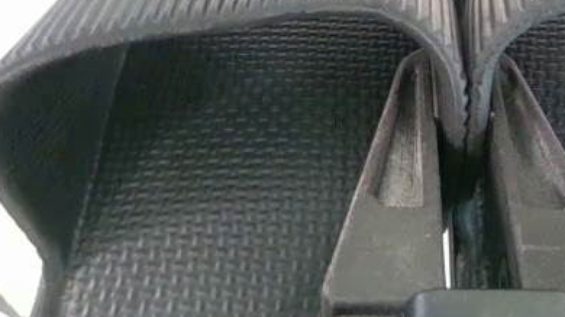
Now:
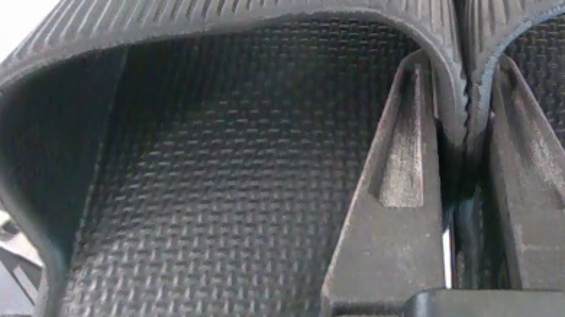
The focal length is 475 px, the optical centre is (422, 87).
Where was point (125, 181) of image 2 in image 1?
moved
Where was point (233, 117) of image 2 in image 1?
moved
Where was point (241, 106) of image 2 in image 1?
moved
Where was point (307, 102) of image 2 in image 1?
moved
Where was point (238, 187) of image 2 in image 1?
moved
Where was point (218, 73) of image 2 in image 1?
moved
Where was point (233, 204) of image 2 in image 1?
moved
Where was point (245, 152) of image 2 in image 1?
moved
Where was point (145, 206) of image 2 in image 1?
moved
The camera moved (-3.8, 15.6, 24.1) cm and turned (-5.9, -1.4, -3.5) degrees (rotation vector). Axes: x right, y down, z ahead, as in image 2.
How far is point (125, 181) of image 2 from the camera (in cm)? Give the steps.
In image 1: it moved, so can't triangulate
Estimated depth ≈ 11.1 cm
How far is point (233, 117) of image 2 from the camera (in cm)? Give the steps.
In image 1: it moved, so can't triangulate
Estimated depth ≈ 11.9 cm
